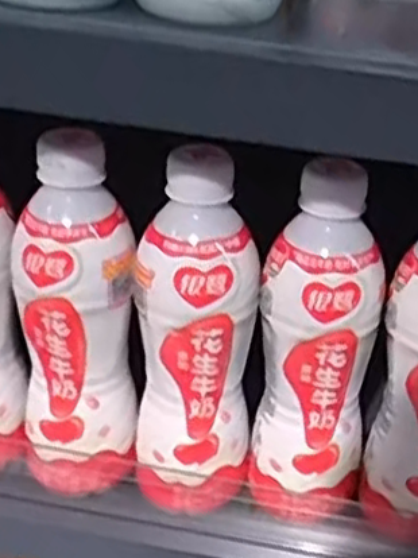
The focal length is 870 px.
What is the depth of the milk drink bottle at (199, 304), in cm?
46.3
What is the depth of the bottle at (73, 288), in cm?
46.0
